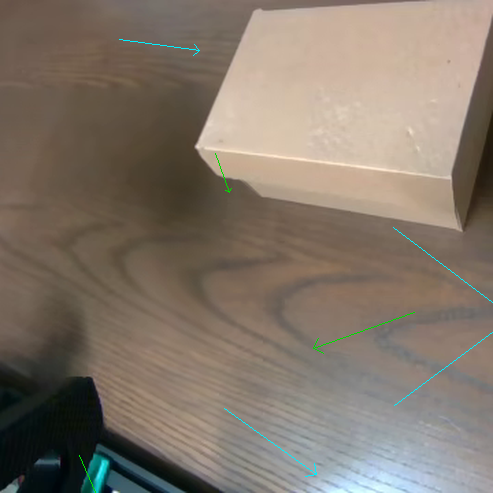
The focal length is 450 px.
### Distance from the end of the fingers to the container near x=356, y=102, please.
roughly 245 mm

